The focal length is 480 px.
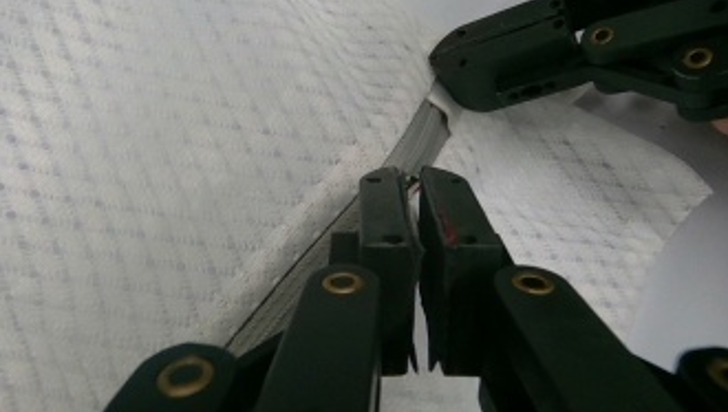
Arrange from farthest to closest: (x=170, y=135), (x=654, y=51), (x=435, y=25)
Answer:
(x=435, y=25)
(x=170, y=135)
(x=654, y=51)

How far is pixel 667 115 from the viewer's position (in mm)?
180

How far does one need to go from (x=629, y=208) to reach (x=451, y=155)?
0.058 m

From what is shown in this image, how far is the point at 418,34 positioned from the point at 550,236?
8.2 centimetres

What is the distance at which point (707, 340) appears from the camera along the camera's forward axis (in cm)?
15.1

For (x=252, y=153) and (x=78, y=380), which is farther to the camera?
(x=252, y=153)

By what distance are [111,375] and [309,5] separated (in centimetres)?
12.6

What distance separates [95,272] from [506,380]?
4.07 inches

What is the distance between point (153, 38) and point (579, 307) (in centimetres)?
14.0

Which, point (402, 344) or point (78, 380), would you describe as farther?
point (78, 380)

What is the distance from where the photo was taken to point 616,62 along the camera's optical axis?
11.7 cm

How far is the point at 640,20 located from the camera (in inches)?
4.39

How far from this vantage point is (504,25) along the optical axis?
134mm

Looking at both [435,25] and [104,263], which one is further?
[435,25]

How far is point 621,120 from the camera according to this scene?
17.5cm

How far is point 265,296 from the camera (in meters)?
0.120

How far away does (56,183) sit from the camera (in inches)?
4.99

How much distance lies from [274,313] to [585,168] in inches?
4.14

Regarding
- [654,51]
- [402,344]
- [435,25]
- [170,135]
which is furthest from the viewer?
[435,25]

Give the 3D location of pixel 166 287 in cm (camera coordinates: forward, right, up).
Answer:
(12.4, -5.1, -2.1)

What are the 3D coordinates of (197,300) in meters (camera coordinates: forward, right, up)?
(0.125, -0.043, -0.025)

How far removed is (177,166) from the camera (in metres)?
0.135

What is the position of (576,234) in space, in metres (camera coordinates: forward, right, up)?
(0.149, 0.066, -0.009)
